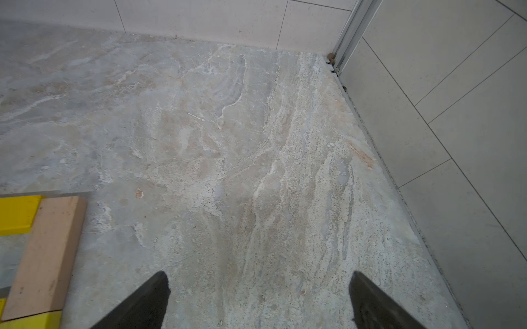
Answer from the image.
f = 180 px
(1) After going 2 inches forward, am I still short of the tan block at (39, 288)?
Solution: No
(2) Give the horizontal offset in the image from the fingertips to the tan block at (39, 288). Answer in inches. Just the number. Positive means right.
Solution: -7.0
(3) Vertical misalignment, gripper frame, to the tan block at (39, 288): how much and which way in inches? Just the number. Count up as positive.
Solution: -2.2
